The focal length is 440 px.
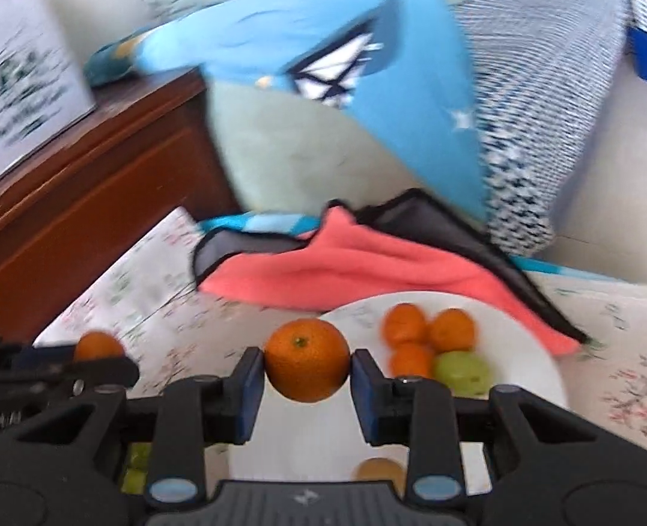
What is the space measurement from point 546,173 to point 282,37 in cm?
40.5

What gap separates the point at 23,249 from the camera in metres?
0.361

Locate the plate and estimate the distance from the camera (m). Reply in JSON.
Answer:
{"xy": [521, 366], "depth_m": 0.252}

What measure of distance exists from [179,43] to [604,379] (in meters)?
0.524

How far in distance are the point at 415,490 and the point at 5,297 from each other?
17.18 inches

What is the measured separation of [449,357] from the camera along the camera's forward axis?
10.06 inches

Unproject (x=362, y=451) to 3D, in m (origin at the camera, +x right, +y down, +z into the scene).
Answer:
(0.024, 0.112, 0.248)

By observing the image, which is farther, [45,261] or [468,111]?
[45,261]

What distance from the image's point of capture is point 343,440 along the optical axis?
0.844 ft

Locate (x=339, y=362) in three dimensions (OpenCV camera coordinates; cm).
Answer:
(0.5, 3.0, 13.4)

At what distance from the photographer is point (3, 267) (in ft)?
1.139

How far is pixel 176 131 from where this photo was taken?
1.550ft

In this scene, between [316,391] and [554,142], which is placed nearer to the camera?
[316,391]

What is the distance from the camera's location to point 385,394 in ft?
0.324

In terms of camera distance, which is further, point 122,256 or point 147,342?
point 122,256

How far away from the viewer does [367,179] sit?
0.407 meters

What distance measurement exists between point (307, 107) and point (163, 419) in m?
0.363

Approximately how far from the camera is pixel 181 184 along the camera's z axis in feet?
1.626
